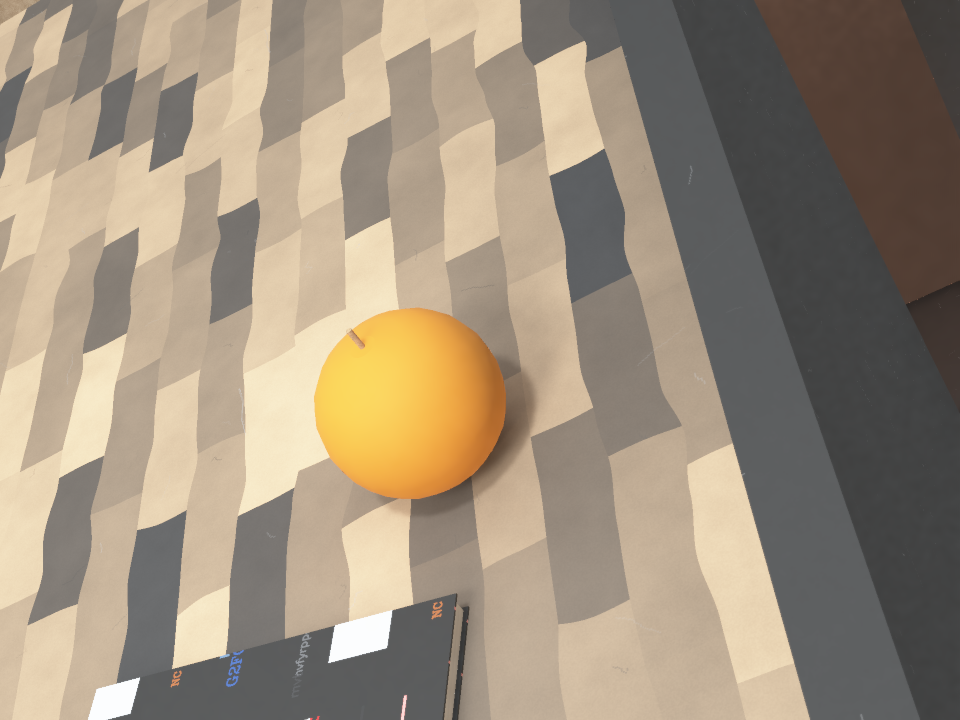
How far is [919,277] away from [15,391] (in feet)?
4.18

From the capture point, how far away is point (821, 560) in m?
0.32

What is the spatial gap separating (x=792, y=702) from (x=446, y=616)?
0.14m

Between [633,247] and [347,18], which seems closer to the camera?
[633,247]

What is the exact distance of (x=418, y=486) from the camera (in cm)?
59.9

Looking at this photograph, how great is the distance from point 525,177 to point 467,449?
20.3 cm

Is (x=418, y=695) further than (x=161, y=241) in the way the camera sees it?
No

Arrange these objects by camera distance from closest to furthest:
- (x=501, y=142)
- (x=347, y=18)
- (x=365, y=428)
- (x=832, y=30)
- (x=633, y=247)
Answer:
(x=365, y=428), (x=633, y=247), (x=501, y=142), (x=347, y=18), (x=832, y=30)

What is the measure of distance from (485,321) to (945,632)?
0.33m

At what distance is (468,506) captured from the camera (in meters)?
0.62

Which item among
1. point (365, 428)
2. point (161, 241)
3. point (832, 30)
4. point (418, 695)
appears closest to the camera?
point (418, 695)

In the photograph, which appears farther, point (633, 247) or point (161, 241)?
point (161, 241)

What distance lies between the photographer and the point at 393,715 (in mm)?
550

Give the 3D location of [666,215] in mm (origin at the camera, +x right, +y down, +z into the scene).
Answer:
(83, -64, 676)

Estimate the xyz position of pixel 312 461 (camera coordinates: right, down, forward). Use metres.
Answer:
(-0.076, 0.046, 0.691)

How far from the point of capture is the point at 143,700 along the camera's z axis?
0.63m

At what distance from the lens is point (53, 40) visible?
1233 mm

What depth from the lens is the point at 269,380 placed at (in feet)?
2.47

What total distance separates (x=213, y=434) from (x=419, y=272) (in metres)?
0.13

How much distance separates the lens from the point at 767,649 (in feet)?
1.64

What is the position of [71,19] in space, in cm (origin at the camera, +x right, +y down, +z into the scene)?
(-33.5, -27.9, 124.4)

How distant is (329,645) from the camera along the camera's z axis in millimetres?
591
